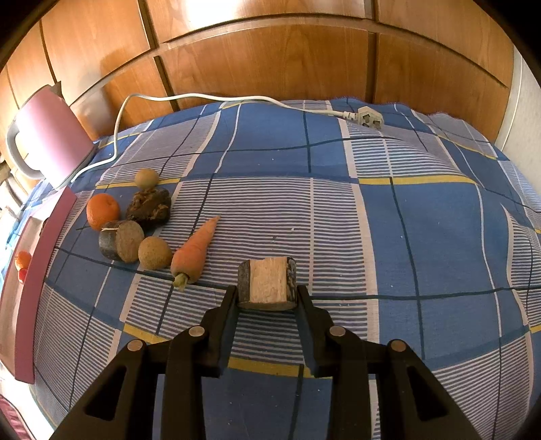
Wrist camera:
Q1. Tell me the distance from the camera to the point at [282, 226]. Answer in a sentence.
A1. The point at [282, 226] is at a depth of 0.155 metres.

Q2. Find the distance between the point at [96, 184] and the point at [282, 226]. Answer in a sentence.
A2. The segment joining the point at [96, 184] and the point at [282, 226] has a length of 0.301 metres.

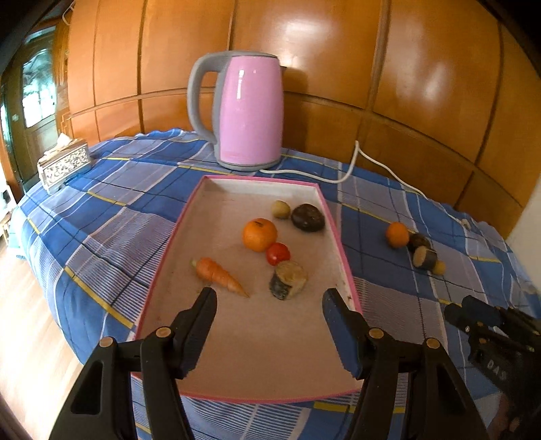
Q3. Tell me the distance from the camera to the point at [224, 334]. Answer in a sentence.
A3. The point at [224, 334] is at a depth of 0.170 metres.

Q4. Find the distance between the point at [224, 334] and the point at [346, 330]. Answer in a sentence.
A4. The segment joining the point at [224, 334] and the point at [346, 330] has a length of 0.127 metres.

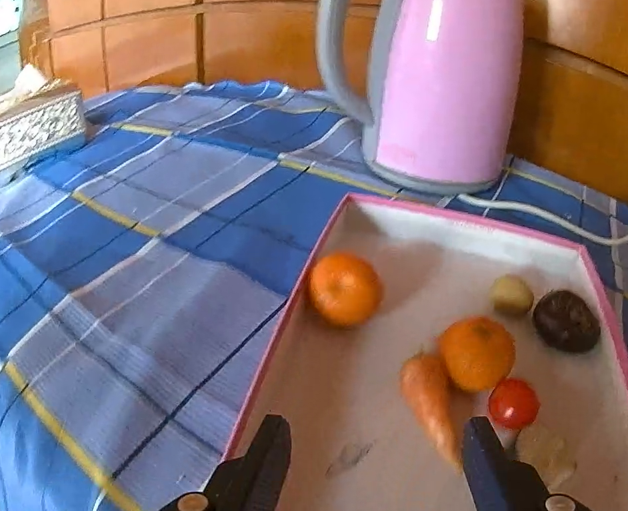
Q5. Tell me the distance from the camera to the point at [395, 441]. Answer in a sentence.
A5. The point at [395, 441] is at a depth of 0.173 metres.

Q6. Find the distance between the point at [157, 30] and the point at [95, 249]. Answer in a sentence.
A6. The segment joining the point at [157, 30] and the point at [95, 249] has a length of 0.653 metres.

